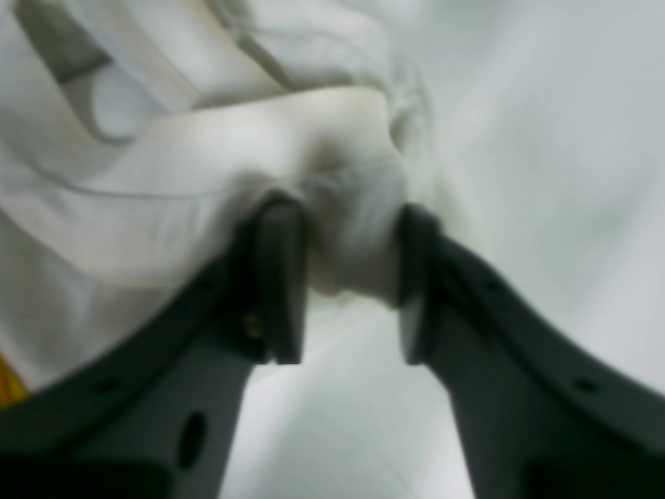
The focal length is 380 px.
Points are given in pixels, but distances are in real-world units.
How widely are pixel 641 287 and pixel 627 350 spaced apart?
0.030m

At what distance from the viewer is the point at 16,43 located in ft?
0.453

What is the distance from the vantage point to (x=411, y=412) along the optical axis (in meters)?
0.176

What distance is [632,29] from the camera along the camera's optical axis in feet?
0.558

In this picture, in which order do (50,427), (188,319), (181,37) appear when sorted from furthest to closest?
1. (181,37)
2. (188,319)
3. (50,427)

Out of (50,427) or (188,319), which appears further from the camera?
(188,319)

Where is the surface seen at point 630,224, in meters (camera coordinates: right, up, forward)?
(0.138, 0.012, 0.169)

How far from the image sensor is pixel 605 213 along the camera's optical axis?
0.169m

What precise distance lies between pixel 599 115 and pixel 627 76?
0.91 inches

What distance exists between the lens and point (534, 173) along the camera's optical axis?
0.558ft

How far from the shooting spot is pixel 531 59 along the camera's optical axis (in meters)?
0.171

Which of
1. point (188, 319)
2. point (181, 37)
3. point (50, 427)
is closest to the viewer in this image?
point (50, 427)

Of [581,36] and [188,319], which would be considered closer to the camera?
[188,319]

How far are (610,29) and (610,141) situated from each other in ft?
0.173

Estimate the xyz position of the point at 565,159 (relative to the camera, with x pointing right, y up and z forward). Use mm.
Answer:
(107, 41, 170)

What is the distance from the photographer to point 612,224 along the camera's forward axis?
0.169 metres

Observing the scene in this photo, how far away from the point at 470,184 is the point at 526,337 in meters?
0.121

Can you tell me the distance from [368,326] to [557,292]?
8.8 cm

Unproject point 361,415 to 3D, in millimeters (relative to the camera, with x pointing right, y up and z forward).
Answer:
(14, -78, 178)

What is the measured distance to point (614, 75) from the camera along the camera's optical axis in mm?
170

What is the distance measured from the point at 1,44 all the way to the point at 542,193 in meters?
0.222

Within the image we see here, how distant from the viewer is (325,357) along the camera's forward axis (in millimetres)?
179
